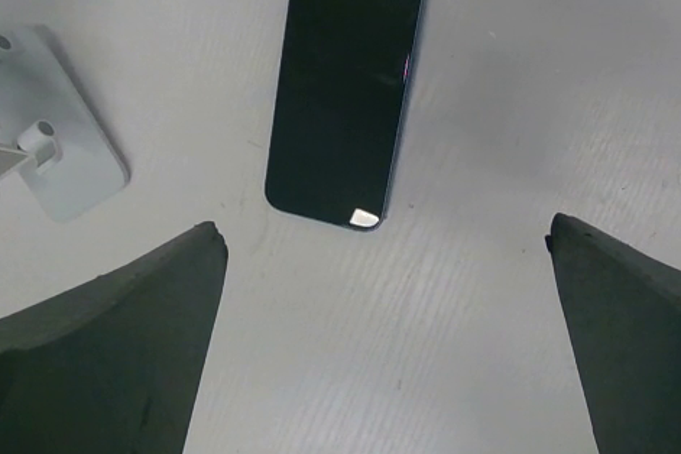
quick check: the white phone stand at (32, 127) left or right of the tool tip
Left.
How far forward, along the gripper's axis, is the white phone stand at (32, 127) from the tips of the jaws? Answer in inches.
5.6 in.
